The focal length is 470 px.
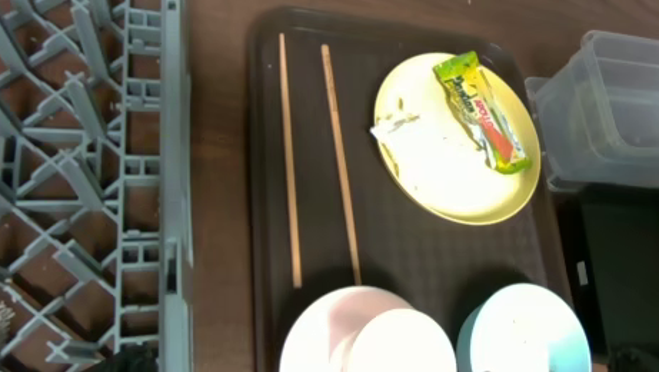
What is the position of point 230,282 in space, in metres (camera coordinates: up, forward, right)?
(-0.075, 0.366, -0.075)

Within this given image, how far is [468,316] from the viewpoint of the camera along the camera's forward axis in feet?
1.295

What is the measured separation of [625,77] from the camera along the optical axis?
0.507m

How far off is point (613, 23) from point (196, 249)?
615mm

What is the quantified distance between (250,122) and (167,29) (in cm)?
11.0

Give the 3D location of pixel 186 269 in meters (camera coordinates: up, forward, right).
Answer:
(-0.054, 0.304, -0.090)

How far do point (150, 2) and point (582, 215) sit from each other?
45.0 centimetres

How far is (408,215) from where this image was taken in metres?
0.422

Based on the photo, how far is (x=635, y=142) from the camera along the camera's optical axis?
1.738 ft

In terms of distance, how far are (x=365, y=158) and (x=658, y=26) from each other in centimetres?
53.4

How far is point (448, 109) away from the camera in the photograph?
1.558 feet

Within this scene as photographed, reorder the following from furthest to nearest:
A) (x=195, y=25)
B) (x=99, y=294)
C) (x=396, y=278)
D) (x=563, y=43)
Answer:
(x=563, y=43) → (x=195, y=25) → (x=396, y=278) → (x=99, y=294)

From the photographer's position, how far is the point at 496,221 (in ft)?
1.406

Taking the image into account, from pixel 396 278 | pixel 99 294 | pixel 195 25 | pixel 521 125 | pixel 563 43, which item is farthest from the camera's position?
pixel 563 43

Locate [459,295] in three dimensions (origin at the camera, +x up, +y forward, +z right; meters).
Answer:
(-0.099, 0.407, 0.118)

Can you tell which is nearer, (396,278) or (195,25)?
(396,278)

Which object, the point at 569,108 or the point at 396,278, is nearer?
the point at 396,278

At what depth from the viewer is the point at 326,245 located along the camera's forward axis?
1.287ft

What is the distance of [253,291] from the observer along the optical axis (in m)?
0.368

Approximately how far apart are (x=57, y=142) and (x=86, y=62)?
0.069m

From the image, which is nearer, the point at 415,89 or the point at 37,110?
the point at 37,110

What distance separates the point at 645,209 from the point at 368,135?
0.346 meters

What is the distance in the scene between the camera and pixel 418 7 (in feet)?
1.710
